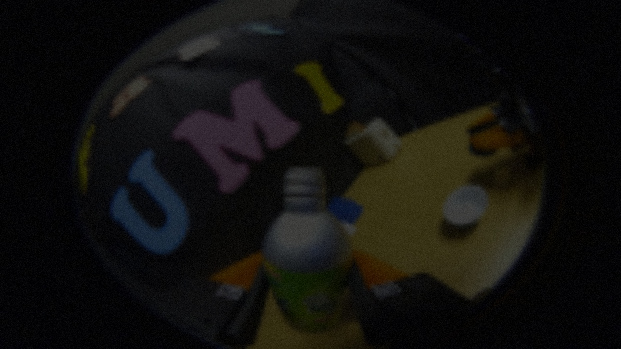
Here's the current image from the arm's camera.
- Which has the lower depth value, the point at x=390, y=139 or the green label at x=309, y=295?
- The green label at x=309, y=295
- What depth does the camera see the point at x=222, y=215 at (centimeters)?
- ~40.7 centimeters
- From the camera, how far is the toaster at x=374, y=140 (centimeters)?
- ~55.7 centimeters
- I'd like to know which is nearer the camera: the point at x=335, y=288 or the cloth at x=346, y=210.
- The point at x=335, y=288
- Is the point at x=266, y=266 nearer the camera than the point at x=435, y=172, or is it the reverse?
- The point at x=266, y=266
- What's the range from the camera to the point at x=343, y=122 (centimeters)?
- ~67.5 centimeters
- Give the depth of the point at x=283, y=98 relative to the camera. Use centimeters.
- ~51.8 centimeters
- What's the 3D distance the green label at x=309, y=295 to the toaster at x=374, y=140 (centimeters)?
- ~58.9 centimeters
